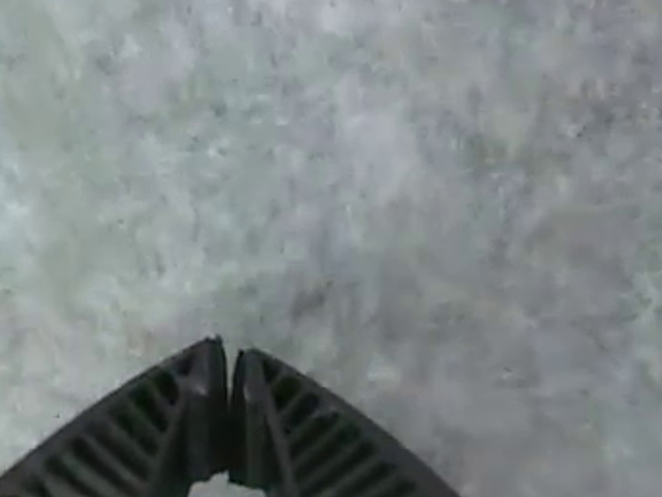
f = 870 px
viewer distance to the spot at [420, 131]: 5 inches
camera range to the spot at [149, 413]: 4 inches
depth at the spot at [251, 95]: 5 inches
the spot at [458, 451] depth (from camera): 5 inches
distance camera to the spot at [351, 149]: 5 inches
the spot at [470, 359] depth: 5 inches
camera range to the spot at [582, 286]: 5 inches
